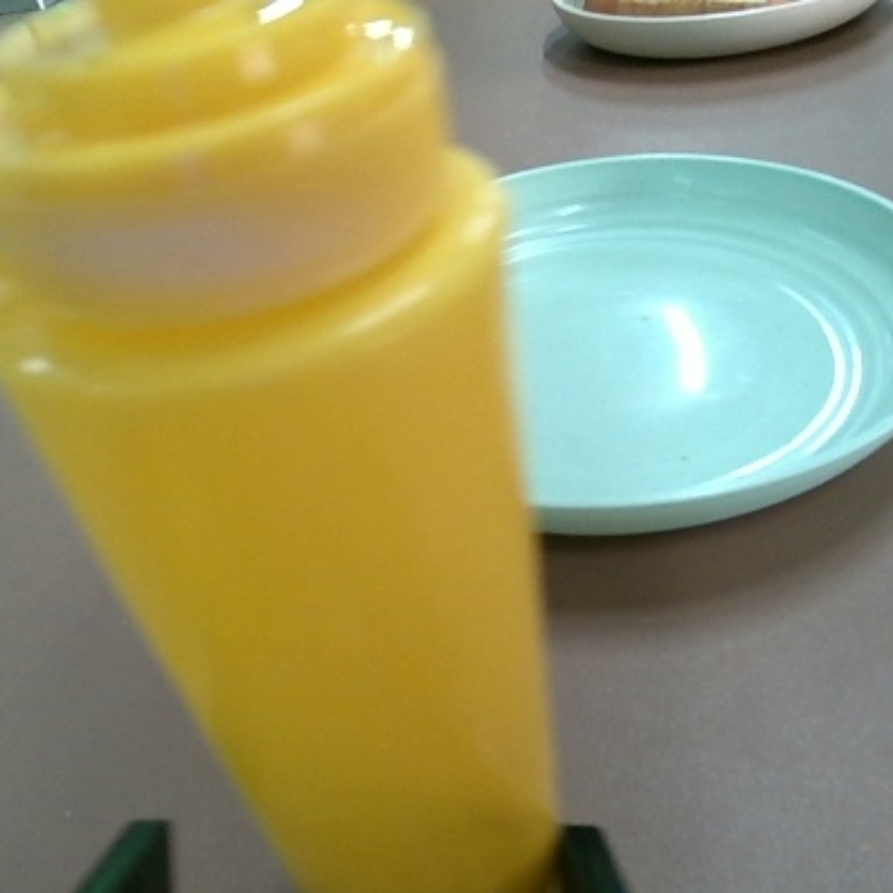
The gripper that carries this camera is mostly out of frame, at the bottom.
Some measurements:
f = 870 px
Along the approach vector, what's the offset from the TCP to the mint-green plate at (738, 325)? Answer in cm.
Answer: About 13.0cm
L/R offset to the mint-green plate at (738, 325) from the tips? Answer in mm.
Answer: Right by 113mm
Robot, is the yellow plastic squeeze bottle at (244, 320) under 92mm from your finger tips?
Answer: No
